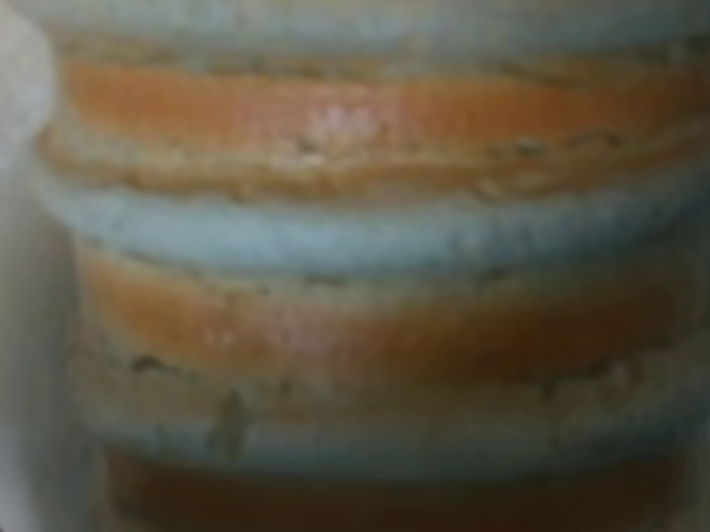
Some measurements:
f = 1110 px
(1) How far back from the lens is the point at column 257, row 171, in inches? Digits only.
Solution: 3.2
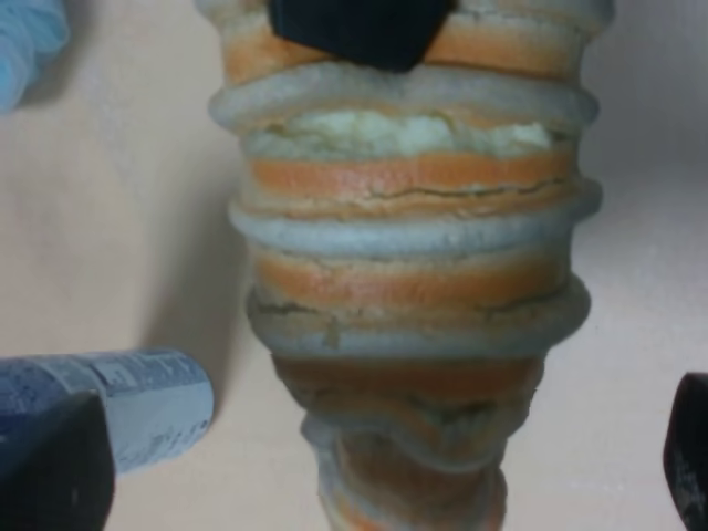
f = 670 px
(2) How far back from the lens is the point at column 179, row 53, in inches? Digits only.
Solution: 13.9
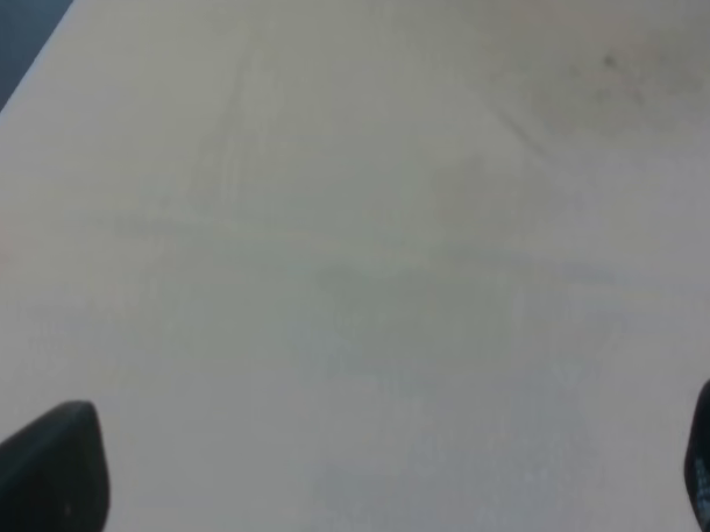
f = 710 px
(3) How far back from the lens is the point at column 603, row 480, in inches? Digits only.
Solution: 13.6
